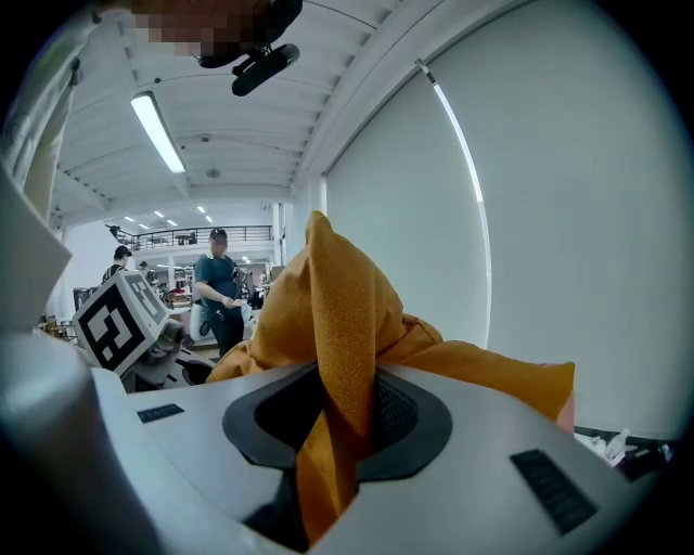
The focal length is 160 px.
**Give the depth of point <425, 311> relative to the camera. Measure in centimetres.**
96.1 centimetres

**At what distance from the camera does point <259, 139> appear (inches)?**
59.0 inches

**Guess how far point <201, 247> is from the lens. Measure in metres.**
4.672 metres

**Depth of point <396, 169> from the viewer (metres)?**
1.031 metres

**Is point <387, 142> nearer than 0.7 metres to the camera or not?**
no

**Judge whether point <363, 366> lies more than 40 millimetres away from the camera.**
yes

